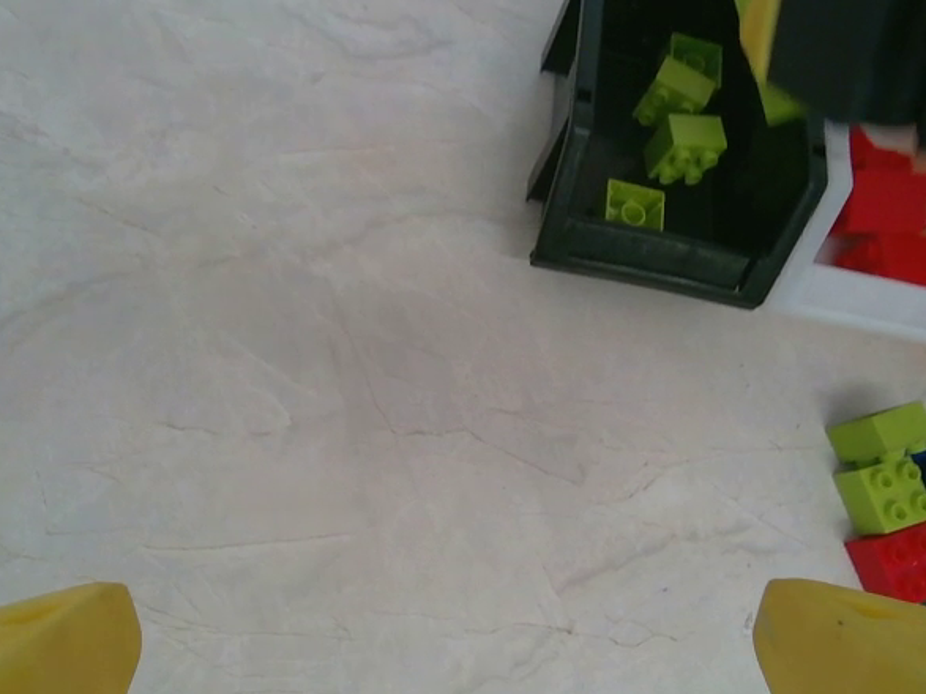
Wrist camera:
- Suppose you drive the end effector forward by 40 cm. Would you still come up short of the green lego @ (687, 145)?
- No.
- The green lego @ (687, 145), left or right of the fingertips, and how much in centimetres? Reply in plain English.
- I'd say 13.1 cm to the right.
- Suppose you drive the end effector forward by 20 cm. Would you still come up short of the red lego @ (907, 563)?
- No.
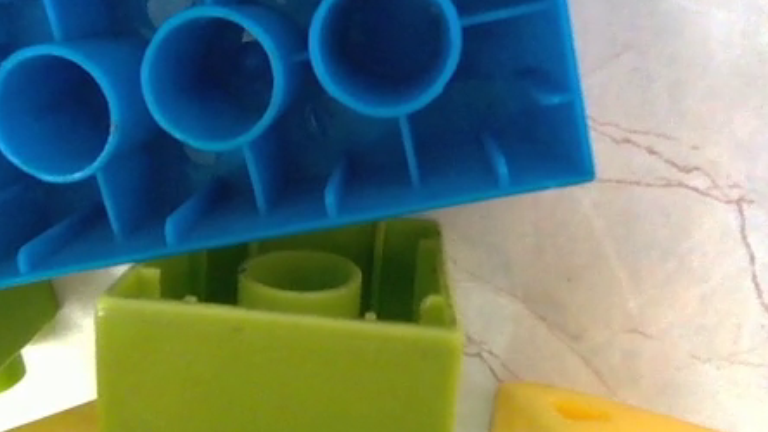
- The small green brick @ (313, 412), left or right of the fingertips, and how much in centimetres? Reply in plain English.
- I'd say 0.4 cm to the left.
